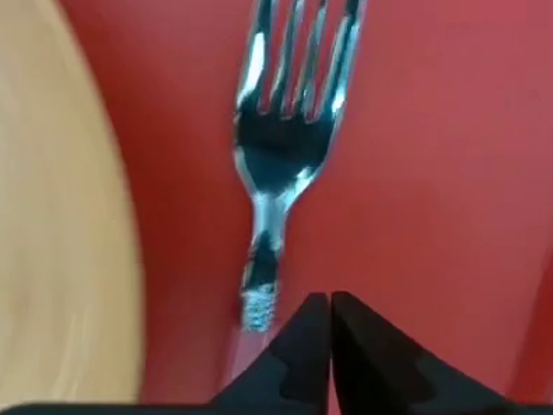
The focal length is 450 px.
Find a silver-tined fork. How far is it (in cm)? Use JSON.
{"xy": [284, 133], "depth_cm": 11.1}
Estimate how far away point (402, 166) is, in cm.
12.3
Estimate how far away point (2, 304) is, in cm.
12.5
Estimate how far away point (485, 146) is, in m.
0.121
